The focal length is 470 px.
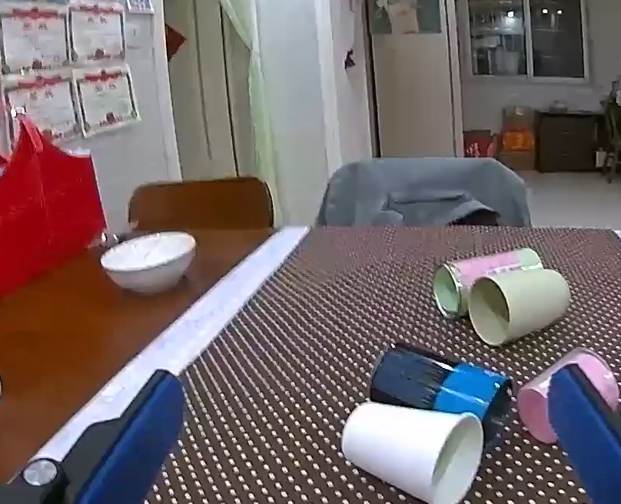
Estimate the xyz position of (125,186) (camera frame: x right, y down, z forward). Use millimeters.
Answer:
(-643, -222, 1537)

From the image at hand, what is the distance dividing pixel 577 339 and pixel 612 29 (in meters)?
4.929

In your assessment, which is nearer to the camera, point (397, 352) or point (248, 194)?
point (397, 352)

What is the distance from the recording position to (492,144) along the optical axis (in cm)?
450.9

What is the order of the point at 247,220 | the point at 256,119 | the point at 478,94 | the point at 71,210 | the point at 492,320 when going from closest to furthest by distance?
1. the point at 492,320
2. the point at 71,210
3. the point at 247,220
4. the point at 256,119
5. the point at 478,94

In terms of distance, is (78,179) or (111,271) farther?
(78,179)

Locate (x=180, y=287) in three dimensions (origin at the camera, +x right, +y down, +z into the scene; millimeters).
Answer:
(-216, 59, 764)

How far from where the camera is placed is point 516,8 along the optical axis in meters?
4.109

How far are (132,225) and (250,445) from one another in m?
1.036

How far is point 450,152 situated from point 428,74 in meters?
0.707

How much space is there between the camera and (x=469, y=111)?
4.675m

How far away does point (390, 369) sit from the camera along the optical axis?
394 mm

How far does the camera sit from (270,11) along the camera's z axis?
7.999 feet

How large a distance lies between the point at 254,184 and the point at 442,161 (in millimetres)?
477

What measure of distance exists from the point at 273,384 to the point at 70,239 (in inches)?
29.69

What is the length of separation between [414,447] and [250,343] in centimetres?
31.6

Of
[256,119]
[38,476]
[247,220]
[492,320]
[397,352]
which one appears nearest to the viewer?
[38,476]

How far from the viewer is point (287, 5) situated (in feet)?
7.912

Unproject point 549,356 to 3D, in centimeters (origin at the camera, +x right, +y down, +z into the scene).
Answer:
(26.1, 11.8, 46.3)

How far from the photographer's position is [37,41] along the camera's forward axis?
108.5cm

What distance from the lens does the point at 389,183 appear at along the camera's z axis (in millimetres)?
1164

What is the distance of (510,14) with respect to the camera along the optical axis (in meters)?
4.163
